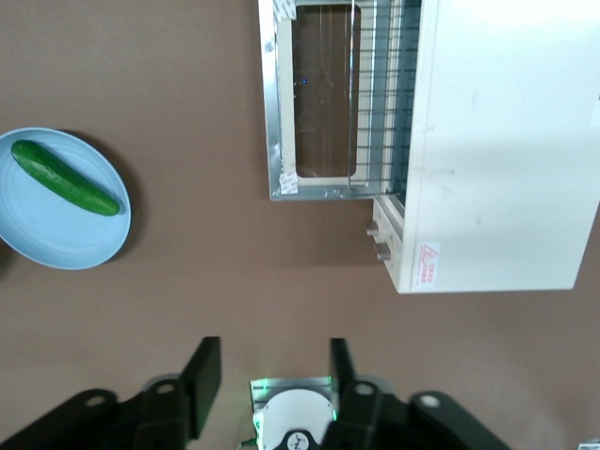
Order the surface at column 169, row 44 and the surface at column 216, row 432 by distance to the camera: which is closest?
The surface at column 169, row 44.
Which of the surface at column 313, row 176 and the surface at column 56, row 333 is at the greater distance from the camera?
The surface at column 56, row 333.
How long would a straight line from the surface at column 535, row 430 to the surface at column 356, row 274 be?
Around 57.7cm.
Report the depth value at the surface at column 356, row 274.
Around 63.7cm.
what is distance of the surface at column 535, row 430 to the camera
Around 78.6cm.
